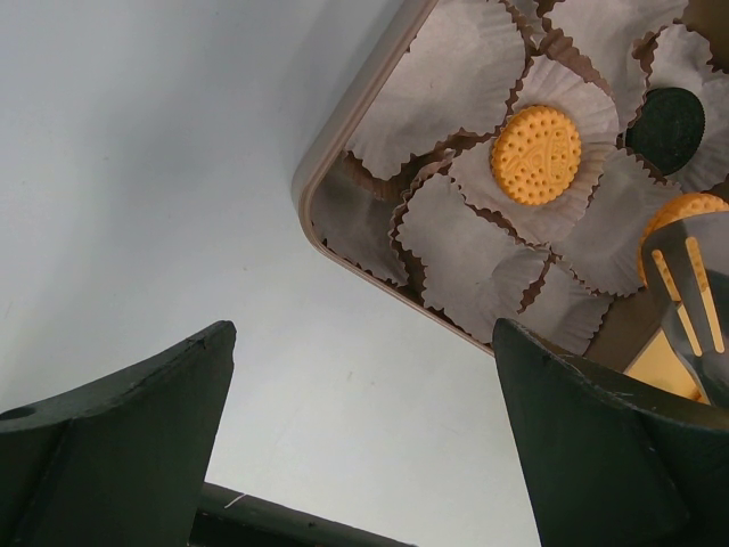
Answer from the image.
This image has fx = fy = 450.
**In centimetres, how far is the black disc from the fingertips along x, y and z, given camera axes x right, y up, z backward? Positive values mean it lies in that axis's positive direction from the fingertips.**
(16.1, 9.4, -8.5)

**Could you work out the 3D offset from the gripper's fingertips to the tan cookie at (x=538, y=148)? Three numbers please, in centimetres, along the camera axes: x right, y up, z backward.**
(8.7, 8.2, -7.3)

